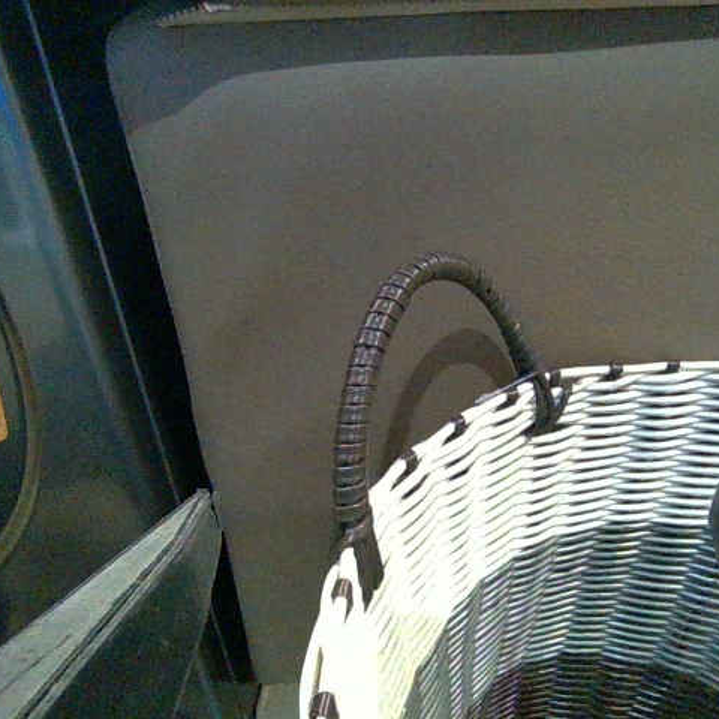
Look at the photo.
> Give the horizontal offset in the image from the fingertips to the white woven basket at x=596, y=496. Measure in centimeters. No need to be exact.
Right by 11 centimeters
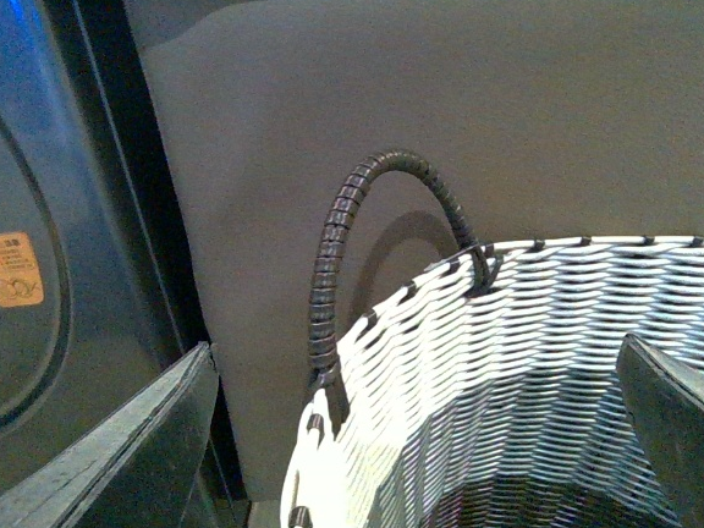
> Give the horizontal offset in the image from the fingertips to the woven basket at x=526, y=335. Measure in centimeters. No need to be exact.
Right by 11 centimeters
